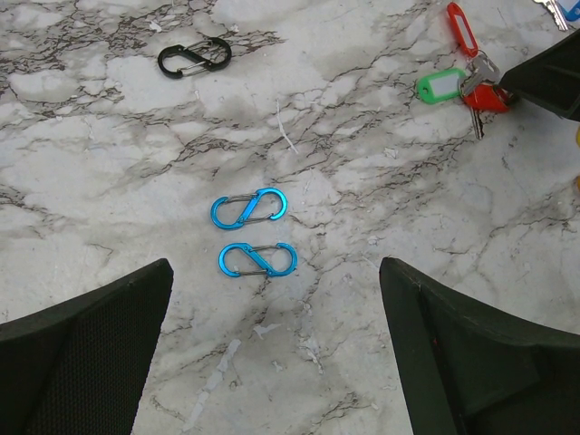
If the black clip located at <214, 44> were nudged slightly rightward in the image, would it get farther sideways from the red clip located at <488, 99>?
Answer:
no
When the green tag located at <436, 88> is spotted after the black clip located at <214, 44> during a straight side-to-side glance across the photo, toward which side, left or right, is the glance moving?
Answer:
right
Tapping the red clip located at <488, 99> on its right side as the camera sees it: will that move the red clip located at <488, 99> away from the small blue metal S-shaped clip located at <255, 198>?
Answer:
no
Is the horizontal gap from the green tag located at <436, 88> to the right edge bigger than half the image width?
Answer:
no
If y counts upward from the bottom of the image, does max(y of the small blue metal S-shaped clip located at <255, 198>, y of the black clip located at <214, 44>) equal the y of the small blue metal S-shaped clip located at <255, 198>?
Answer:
no
